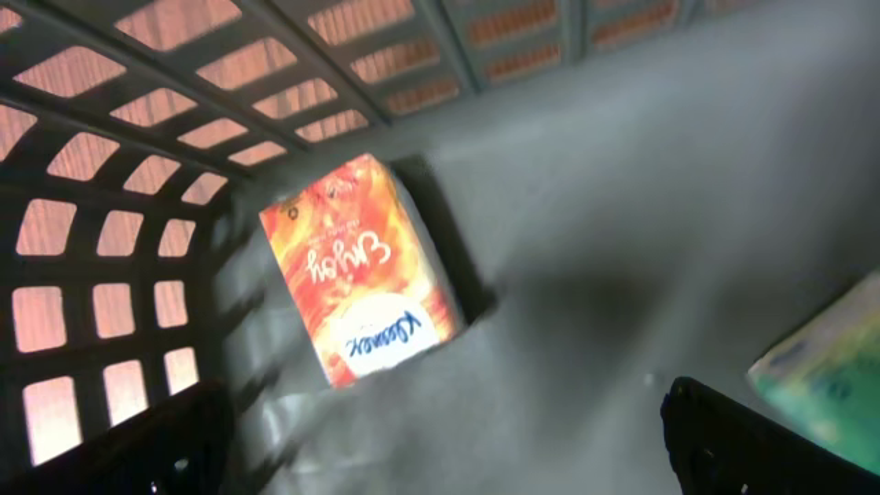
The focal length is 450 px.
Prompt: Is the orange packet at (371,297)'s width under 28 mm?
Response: no

